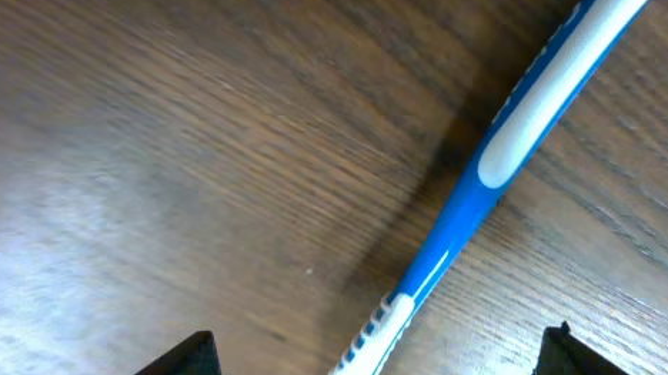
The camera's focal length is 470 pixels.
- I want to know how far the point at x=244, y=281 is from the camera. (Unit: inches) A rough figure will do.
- 5 inches
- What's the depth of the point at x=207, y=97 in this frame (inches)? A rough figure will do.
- 4 inches
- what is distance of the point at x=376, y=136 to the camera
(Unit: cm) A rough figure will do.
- 10 centimeters
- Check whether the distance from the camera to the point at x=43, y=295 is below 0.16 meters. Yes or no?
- Yes
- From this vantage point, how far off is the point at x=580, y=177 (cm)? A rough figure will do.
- 10 centimeters
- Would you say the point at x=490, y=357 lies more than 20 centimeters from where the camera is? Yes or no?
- No
